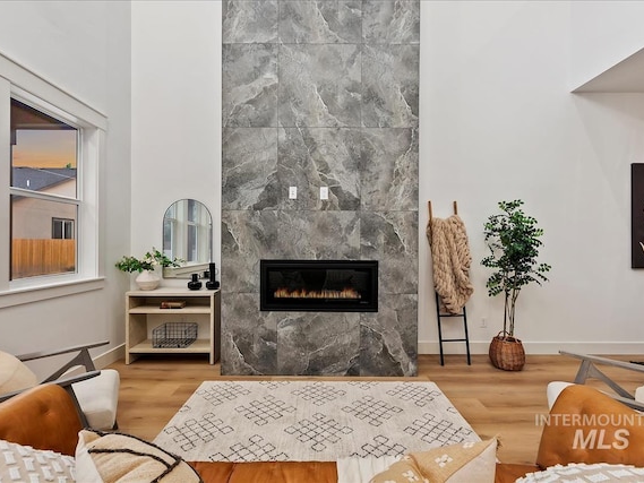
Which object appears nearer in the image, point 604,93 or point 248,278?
point 248,278

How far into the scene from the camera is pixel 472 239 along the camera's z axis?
4037mm

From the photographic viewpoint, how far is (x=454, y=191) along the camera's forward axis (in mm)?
4036

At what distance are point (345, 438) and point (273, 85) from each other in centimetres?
291

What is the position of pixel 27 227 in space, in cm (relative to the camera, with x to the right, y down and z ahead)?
(-222, -10, 281)

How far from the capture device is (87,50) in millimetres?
3302

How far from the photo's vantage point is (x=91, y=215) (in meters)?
3.48

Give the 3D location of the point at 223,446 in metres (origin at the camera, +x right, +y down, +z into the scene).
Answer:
(-0.58, 1.20, 2.21)

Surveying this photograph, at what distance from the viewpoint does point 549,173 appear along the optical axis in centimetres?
406

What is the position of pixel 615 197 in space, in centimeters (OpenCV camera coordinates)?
(308, -46, 407)

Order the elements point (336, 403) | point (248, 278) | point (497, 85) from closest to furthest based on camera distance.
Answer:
1. point (336, 403)
2. point (248, 278)
3. point (497, 85)

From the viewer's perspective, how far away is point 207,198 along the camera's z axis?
13.3 ft

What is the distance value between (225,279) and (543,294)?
3291 millimetres

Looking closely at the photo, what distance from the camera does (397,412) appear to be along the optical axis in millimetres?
2671

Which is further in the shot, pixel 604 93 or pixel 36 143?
pixel 604 93

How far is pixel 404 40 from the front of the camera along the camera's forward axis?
3449mm

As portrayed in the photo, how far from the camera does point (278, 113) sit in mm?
3444

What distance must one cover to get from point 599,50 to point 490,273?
2.35 m

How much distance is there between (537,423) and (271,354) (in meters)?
2.07

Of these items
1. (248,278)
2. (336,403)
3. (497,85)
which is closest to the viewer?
(336,403)

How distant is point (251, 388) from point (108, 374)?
116 centimetres

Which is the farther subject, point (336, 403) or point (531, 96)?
point (531, 96)

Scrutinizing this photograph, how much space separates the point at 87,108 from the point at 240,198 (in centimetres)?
156
